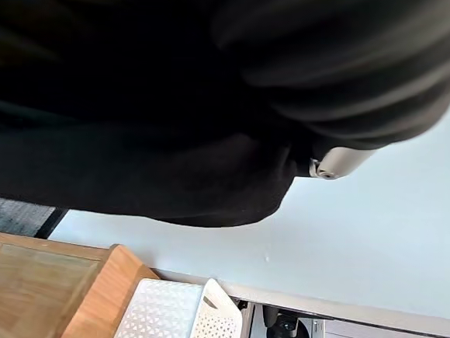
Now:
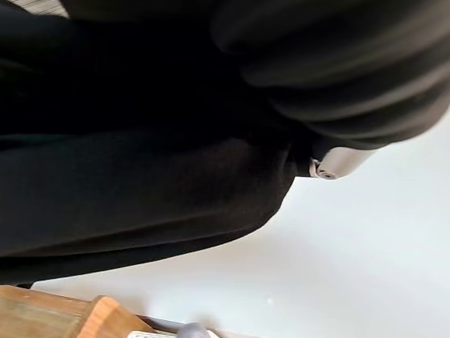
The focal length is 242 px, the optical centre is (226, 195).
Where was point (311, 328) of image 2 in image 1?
[303, 278]
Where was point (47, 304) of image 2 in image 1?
[67, 251]
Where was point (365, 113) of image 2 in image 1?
on the gripper
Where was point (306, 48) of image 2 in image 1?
on the gripper
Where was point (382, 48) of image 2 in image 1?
on the gripper
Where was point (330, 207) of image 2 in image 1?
hidden
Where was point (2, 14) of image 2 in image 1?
out of view
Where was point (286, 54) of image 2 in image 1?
on the gripper
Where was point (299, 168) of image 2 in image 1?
on the gripper
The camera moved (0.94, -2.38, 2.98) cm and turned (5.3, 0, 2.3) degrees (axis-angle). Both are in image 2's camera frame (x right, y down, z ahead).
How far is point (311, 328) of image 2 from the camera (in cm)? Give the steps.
In image 1: (303, 278)
Lens distortion: small
With the camera's turn undone = (303, 278) rotated by (-5.3, 0, -2.3) degrees = (310, 301)
Parallax in y = 301 − 328 = -27 px
Pixels from centre = 301 − 195 = 106 px
Depth = (focal length × move down − pixels from centre × move ahead) ÷ parallax = (242 × (-2.38) − 106 × 2.98) ÷ (-27) = (-575.96 − 315.88) ÷ (-27) = -891.84 ÷ (-27) = 33.0 cm
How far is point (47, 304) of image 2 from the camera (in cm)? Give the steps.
In image 1: (67, 251)
Lens distortion: small
With the camera's turn undone = (67, 251) rotated by (-5.3, 0, -2.3) degrees = (66, 282)
Parallax in y = 282 − 304 = -22 px
Pixels from centre = 282 − 195 = 87 px
Depth = (focal length × move down − pixels from centre × move ahead) ÷ parallax = (242 × (-2.38) − 87 × 2.98) ÷ (-22) = (-575.96 − 259.26) ÷ (-22) = -835.22 ÷ (-22) = 38.0 cm
